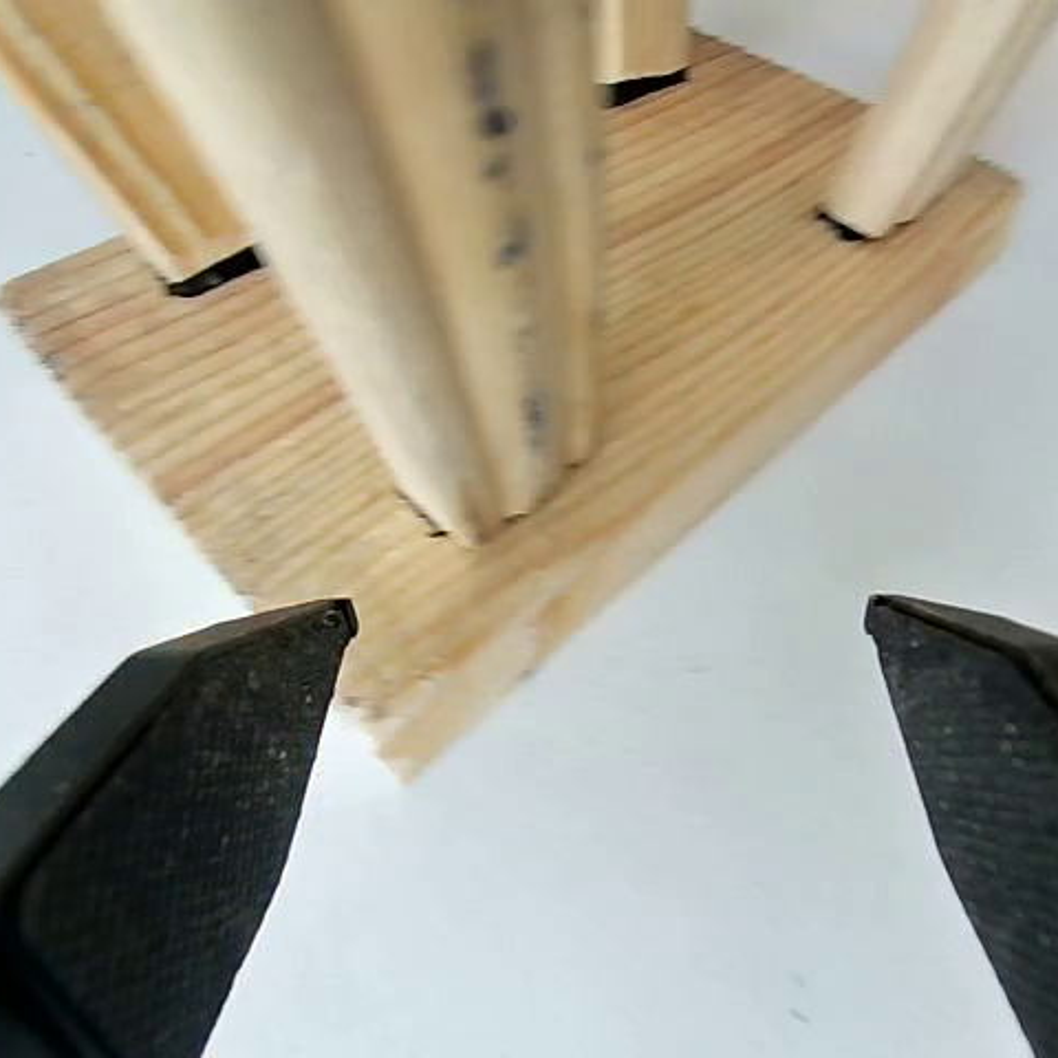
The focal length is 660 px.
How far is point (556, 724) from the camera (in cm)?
15.3
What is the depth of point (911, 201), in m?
0.196
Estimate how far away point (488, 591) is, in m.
0.143
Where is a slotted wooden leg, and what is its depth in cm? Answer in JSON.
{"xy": [970, 49], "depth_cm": 16.3}
